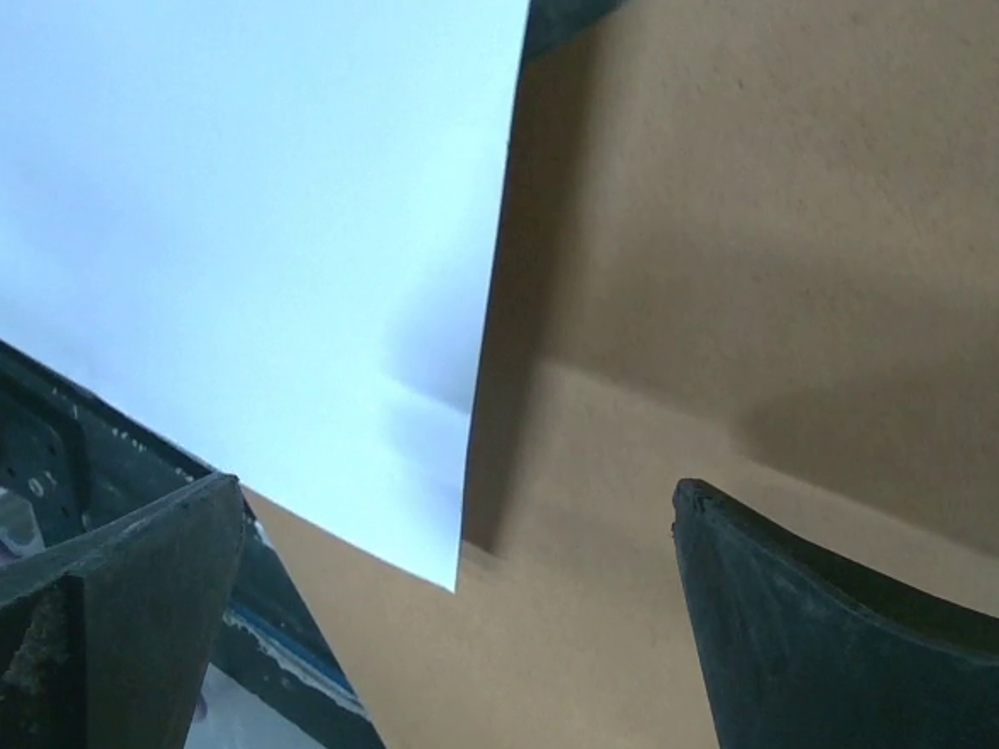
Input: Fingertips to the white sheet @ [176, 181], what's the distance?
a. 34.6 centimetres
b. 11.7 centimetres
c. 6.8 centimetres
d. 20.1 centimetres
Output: b.
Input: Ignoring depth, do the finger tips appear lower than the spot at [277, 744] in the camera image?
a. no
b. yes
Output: a.
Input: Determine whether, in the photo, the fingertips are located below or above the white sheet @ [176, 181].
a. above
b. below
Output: b.
